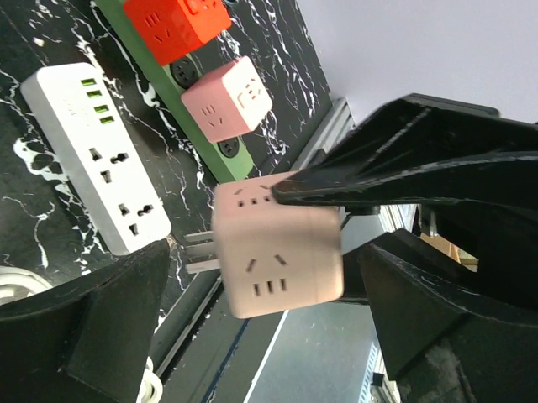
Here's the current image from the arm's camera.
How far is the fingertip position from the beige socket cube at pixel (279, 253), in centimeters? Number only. 0.7
